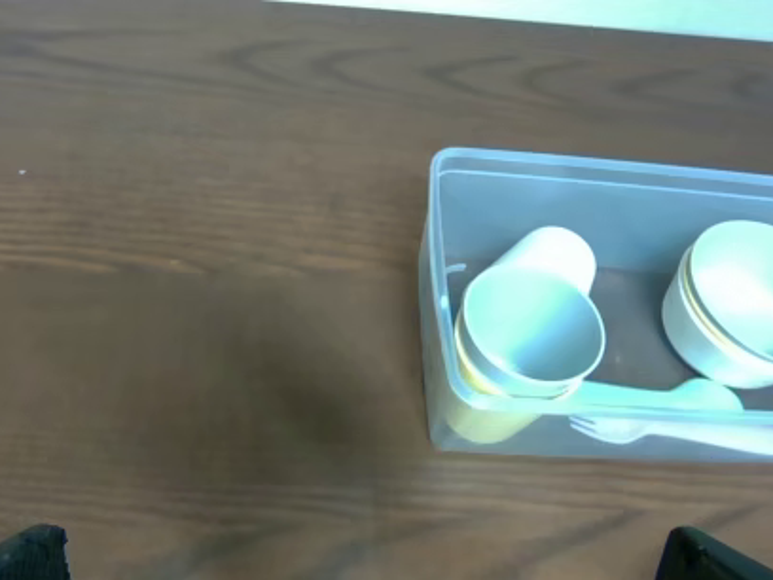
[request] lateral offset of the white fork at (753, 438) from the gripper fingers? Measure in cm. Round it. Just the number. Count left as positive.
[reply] -24
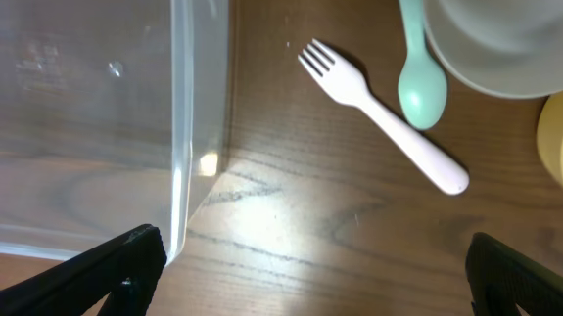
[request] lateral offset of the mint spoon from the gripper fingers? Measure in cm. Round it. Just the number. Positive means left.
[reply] -8
